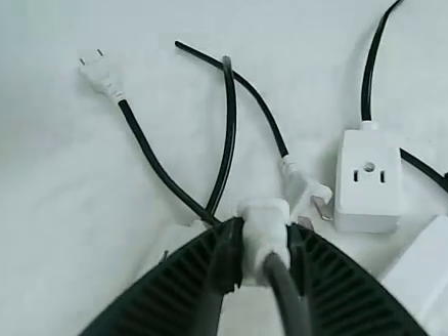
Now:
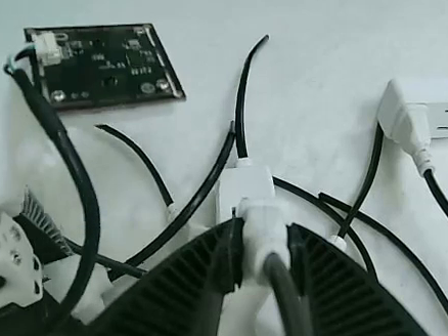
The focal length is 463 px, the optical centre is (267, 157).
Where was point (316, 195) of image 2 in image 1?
[443, 174]
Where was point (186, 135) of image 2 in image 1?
[307, 88]
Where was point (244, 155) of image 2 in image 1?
[368, 118]
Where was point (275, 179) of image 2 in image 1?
[401, 151]
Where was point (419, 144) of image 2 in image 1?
out of view
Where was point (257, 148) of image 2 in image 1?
[383, 112]
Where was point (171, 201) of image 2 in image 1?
[286, 152]
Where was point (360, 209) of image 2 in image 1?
out of view
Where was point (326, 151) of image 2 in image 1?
out of view
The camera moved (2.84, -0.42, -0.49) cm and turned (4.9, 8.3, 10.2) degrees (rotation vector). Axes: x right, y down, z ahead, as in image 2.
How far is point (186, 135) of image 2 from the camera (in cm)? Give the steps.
Match in image 1: (307, 88)
Lens distortion: small
With the camera's turn undone = (307, 88) rotated by (-4.9, -8.3, -10.2) degrees = (231, 128)
Parallax in x = 231 − 186 = 45 px
Pixels from centre = 231 − 267 = -36 px
Depth = (focal length × move right − pixels from centre × move ahead) ÷ parallax = (463 × 2.84 − (-36) × (-0.49)) ÷ 45 = (1314.92 − 17.64) ÷ 45 = 1297.28 ÷ 45 = 28.8 cm
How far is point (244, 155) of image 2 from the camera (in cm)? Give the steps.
Match in image 1: (368, 118)
Lens distortion: small
With the camera's turn undone = (368, 118) rotated by (-4.9, -8.3, -10.2) degrees = (295, 147)
Parallax in x = 295 − 244 = 51 px
Pixels from centre = 295 − 267 = 28 px
Depth = (focal length × move right − pixels from centre × move ahead) ÷ parallax = (463 × 2.84 − 28 × (-0.49)) ÷ 51 = (1314.92 − (-13.72)) ÷ 51 = 1328.64 ÷ 51 = 26.1 cm
